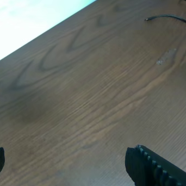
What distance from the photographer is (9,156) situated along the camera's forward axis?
377 millimetres

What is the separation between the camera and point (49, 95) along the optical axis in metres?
0.453

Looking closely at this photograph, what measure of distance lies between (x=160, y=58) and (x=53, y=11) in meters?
0.339

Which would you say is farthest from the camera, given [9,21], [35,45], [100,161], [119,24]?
[119,24]

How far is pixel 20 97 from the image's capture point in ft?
1.456

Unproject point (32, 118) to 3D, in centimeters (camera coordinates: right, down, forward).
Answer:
(-15.1, 6.3, 42.2)

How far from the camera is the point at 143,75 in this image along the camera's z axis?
0.503 metres

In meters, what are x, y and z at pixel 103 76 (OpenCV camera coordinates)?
(0.025, -0.045, 0.492)

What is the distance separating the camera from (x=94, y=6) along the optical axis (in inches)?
24.17

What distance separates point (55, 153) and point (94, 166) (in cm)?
9.0

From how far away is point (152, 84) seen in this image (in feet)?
1.618

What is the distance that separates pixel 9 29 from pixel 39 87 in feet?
0.579

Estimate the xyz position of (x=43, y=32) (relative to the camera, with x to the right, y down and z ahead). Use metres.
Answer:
(-0.158, -0.193, 0.544)

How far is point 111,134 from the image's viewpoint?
0.424 meters

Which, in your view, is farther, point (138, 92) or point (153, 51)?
point (153, 51)

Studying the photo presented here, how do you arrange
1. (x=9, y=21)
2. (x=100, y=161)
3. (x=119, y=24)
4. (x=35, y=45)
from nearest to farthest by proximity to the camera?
(x=100, y=161) < (x=9, y=21) < (x=35, y=45) < (x=119, y=24)

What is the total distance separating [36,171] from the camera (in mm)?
370

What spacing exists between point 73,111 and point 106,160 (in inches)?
5.30

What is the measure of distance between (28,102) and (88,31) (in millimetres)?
293

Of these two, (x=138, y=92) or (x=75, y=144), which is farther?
(x=138, y=92)

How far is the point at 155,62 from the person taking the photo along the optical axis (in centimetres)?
52.5

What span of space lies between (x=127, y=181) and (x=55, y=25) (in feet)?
1.584

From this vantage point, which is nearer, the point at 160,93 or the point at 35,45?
the point at 160,93
